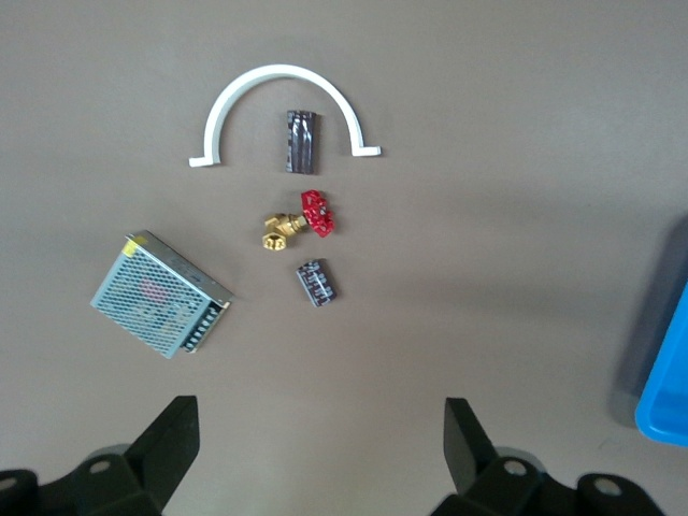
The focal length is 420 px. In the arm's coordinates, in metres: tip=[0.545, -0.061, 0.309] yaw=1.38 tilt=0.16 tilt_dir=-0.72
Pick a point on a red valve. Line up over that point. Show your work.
Red valve: at (317, 212)
Spot straight below the gripper: (361, 253)
Gap right in the image: about -0.043 m
Gap up in the image: about 0.052 m
Image right, in the arm's axes = (cos(yaw), sin(yaw)) = (cos(1.38), sin(1.38)) = (0.190, 0.982)
Image up, in the arm's axes = (-sin(yaw), cos(yaw)) = (-0.982, 0.190)
Move = gap right * image right + gap up * image up = -0.043 * (0.190, 0.982) + 0.052 * (-0.982, 0.190) = (-0.059, -0.032) m
Goal = tip + move = (0.545, -0.061) + (-0.059, -0.032) = (0.486, -0.093) m
Distance to move = sqrt((-0.059)^2 + (-0.032)^2) = 0.067 m
Lined up already (within 0.02 m)? 0.067 >= 0.02, so no
